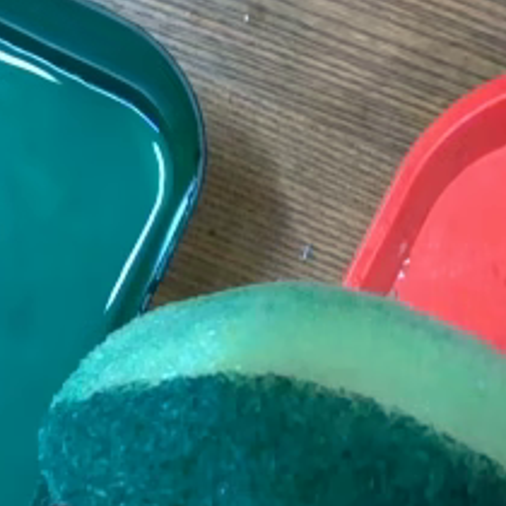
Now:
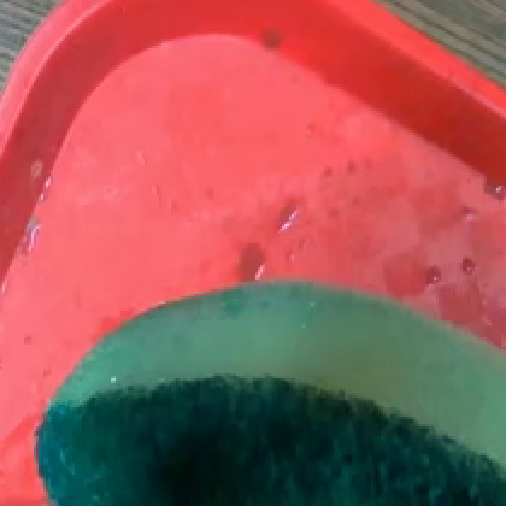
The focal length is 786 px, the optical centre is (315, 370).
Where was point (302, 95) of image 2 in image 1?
out of view
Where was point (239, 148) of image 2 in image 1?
out of view
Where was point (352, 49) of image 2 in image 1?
out of view
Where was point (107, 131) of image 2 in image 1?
[456, 217]
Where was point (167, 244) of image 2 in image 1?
[499, 314]
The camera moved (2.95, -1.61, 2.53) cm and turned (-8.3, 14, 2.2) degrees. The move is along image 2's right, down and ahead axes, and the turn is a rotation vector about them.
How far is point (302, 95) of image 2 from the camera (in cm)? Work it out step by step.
Match in image 1: out of view, so can't triangulate
Depth ≈ 17.5 cm
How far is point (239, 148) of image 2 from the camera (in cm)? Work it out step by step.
Match in image 1: out of view, so can't triangulate
Depth ≈ 17.3 cm
